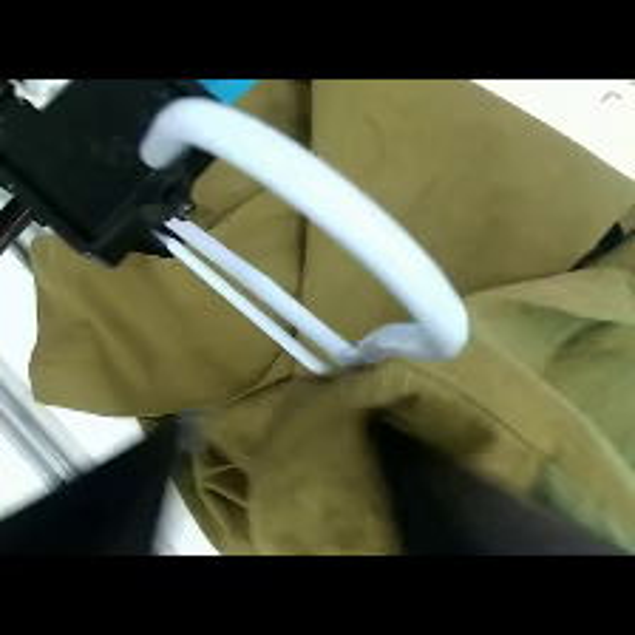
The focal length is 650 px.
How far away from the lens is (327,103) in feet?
1.262

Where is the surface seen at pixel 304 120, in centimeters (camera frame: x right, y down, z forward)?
(1.8, -14.6, 40.8)

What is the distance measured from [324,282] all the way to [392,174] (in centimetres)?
7.5

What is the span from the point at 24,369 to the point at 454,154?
349mm

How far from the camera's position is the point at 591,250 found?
0.363 metres

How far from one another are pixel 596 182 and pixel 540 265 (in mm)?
55

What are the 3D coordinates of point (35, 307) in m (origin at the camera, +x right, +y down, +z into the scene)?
(-0.184, -0.035, 0.499)

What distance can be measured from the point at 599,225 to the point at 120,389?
12.40 inches

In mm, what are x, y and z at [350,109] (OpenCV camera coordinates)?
(44, -144, 383)

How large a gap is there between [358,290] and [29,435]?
11.33 inches

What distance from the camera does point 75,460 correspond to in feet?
1.634

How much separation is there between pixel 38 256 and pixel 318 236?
0.217 m

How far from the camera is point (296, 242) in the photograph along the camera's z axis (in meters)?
0.390

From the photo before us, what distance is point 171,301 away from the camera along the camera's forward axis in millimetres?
419

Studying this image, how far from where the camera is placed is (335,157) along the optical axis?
38.5cm

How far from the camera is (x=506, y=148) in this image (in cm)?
37.0

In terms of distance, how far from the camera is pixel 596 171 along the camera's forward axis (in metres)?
0.362

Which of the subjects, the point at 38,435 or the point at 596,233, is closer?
the point at 596,233

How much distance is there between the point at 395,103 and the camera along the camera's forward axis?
0.380m
